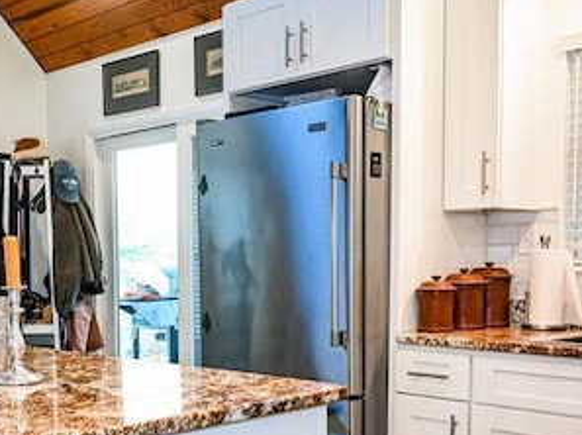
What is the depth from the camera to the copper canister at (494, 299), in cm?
331.6
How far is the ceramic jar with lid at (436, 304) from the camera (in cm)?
314.6
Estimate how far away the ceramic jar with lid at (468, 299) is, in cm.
321.1
